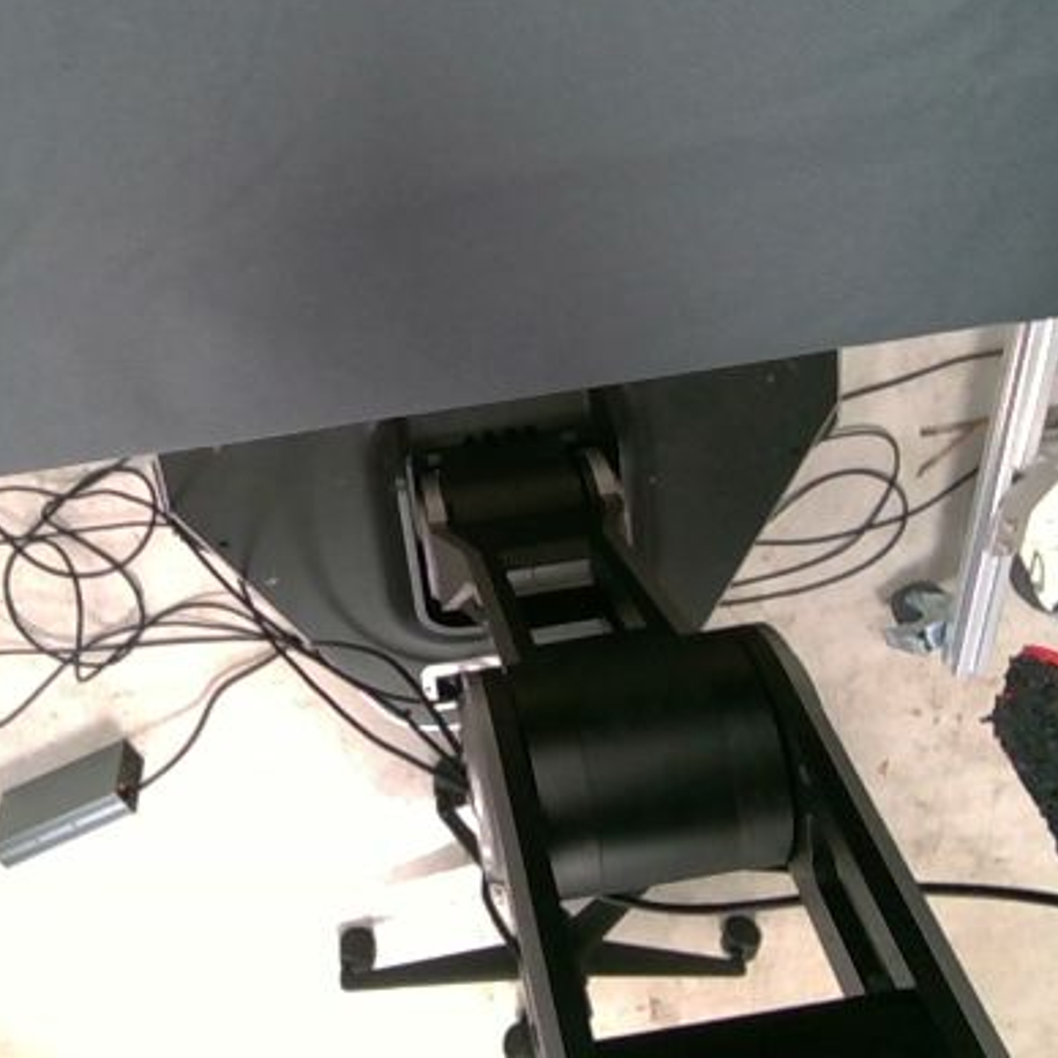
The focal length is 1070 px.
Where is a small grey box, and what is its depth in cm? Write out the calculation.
Position in the image: (64, 800)
Edge pixels: (49, 772), (77, 835)
Size in pixels = sqrt((77 - 49)**2 + (835 - 772)**2) = 69 px
True size ~ 9.0 cm
Depth = focal length * true size / size in pixels = 1070 * 9.0 / 69 = 139.6 cm
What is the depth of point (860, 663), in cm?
147.0
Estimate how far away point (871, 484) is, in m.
1.331
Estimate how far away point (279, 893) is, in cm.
154.8
